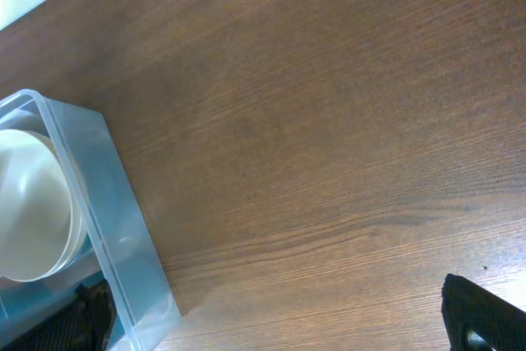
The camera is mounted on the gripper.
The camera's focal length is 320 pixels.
(1) Relative to where the hand is now, is the container @ (118,257) left or right?
Solution: left
(2) tcp to the container @ (118,257) along the approach axis, how far
Solution: about 7.9 inches
